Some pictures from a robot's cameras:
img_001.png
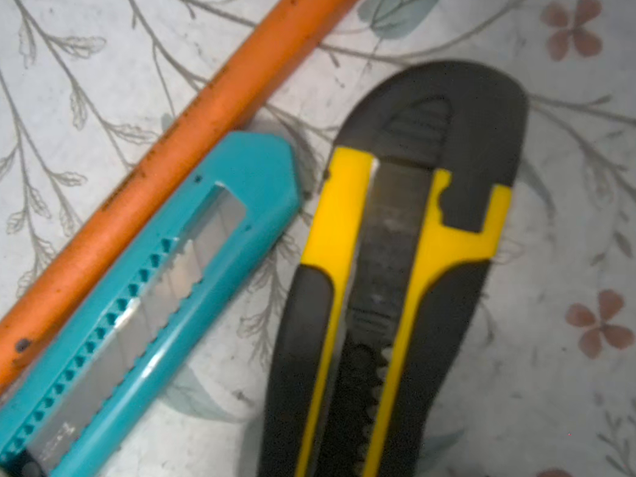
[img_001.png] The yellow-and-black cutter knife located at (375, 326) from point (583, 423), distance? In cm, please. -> about 5.5 cm
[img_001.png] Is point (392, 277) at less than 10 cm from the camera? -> yes
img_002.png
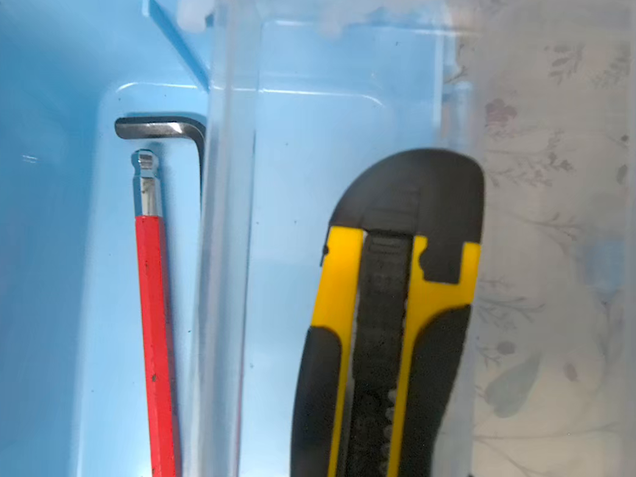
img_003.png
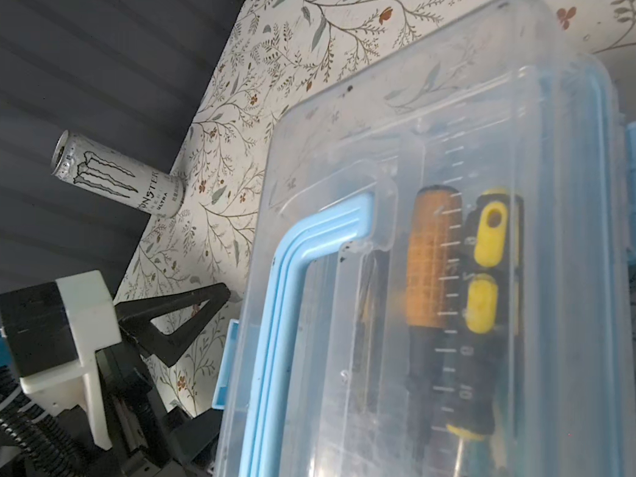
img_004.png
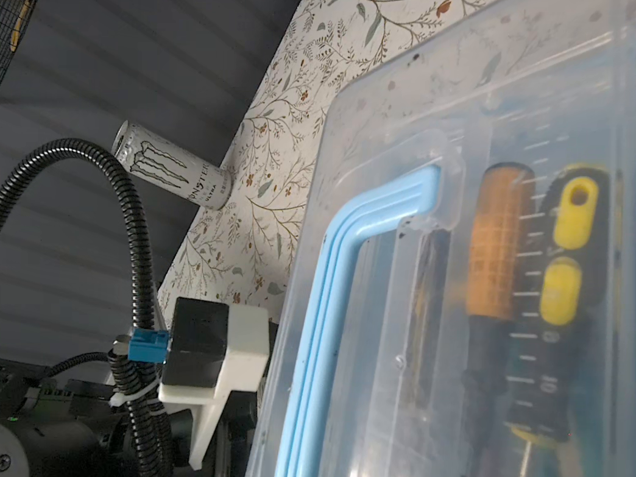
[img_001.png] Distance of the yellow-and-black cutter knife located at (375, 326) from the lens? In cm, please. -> about 8.0 cm
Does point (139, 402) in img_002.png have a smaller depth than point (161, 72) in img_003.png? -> yes
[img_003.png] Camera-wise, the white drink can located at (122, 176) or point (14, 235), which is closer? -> the white drink can located at (122, 176)
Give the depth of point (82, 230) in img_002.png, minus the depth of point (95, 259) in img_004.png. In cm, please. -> -49.3 cm
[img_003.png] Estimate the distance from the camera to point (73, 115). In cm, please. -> about 61.7 cm
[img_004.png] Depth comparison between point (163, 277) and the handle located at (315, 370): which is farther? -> point (163, 277)
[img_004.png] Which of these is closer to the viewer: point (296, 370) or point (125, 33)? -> point (296, 370)
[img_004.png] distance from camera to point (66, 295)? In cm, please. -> about 69.0 cm
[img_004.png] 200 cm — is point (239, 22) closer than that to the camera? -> yes
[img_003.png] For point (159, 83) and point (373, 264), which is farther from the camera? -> point (159, 83)
